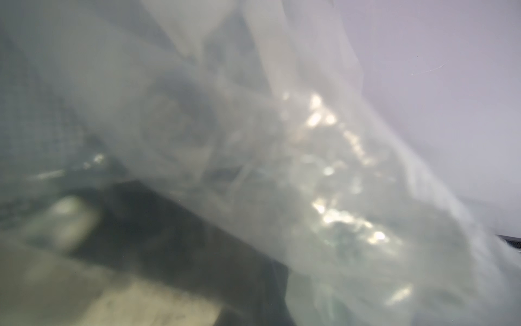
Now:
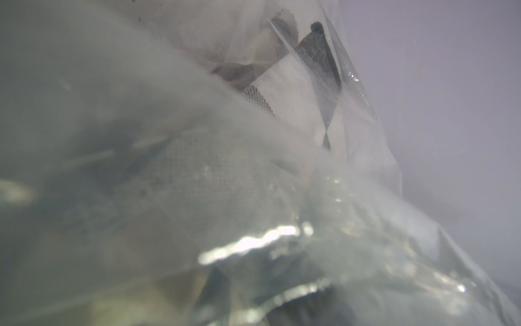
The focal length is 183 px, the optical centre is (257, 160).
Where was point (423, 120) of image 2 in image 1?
[398, 36]
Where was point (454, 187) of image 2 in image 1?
[430, 111]
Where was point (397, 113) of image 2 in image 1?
[369, 32]
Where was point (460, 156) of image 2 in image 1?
[438, 74]
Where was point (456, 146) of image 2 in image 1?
[433, 62]
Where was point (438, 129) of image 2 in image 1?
[414, 44]
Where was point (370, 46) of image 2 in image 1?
out of view
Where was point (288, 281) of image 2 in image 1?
moved
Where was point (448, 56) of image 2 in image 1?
out of view
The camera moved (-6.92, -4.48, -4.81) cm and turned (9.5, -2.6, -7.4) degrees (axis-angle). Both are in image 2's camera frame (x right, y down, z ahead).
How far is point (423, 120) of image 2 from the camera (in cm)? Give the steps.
Same point in image 1: (398, 36)
Lens distortion: small, but non-square pixels can throw off triangulation
Depth by eye ≈ 43.4 cm
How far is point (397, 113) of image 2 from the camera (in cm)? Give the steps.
Same point in image 1: (369, 32)
Lens distortion: small, but non-square pixels can throw off triangulation
Depth by eye ≈ 45.7 cm
